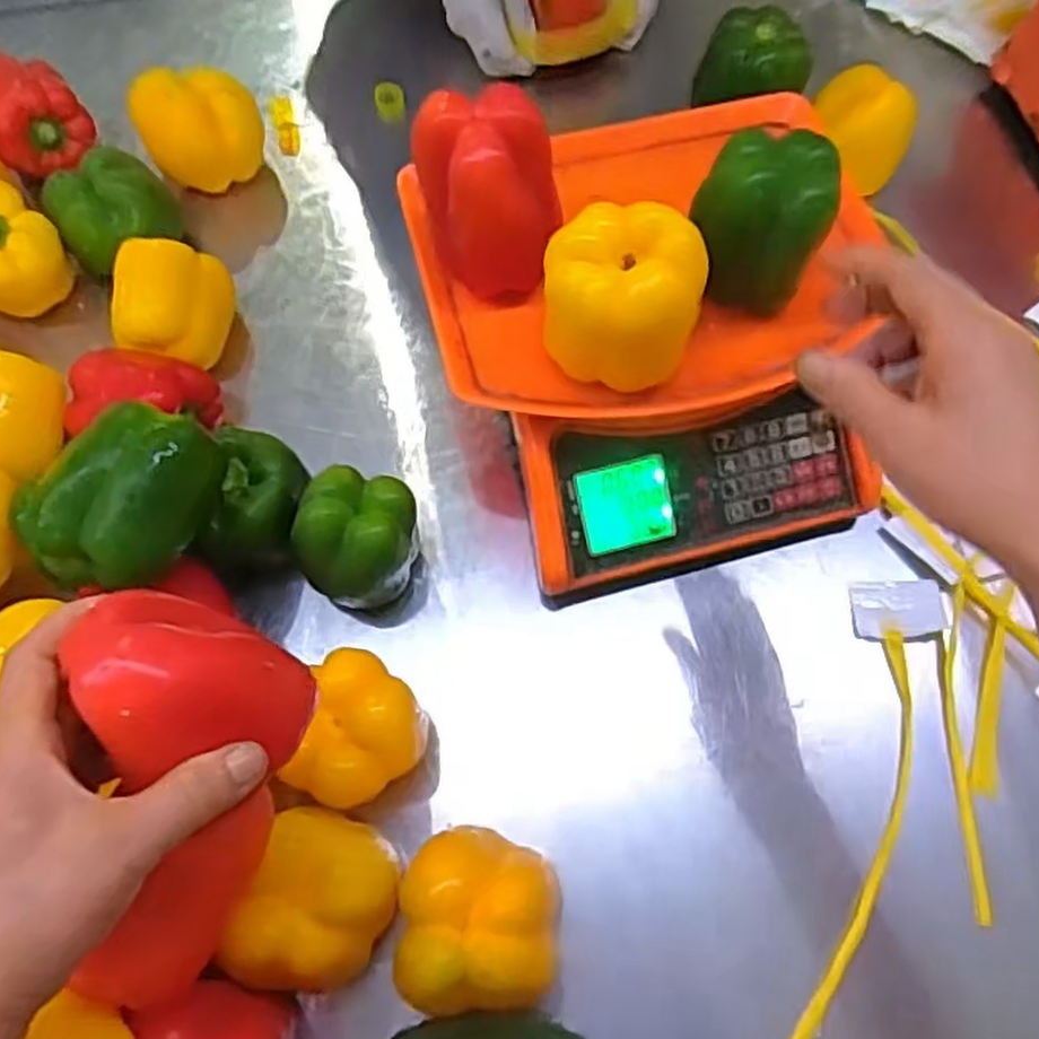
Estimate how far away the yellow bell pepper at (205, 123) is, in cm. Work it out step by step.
Edge pixels: (134, 128), (265, 128)
Actual span ≈ 10.6 cm
Span in the image = 265 − 134 = 131 px
Focal length ≈ 830 px
Depth = focal length × actual span ÷ span in the image = 830 × 10.6 ÷ 131 = 67.2 cm
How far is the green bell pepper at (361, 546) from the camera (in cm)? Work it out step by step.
Edge pixels: (348, 465), (348, 610)
Actual span ≈ 8.9 cm
Span in the image = 610 − 465 = 145 px
Depth = focal length × actual span ÷ span in the image = 830 × 8.9 ÷ 145 = 50.9 cm
